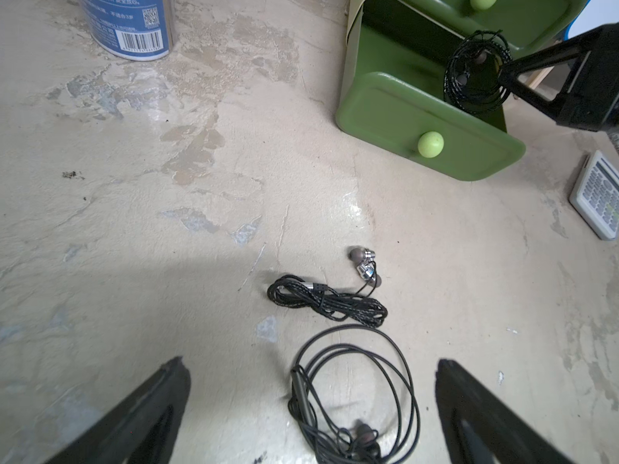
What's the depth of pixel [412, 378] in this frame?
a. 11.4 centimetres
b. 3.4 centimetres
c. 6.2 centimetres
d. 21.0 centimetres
d
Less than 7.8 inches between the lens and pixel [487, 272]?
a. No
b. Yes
a
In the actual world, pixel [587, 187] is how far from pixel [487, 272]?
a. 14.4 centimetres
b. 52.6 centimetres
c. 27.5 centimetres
c
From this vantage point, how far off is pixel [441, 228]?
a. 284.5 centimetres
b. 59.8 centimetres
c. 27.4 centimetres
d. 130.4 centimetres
c
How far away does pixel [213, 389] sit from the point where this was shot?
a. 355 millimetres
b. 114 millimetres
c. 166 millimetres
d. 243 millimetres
c
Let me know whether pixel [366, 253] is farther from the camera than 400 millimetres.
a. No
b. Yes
a
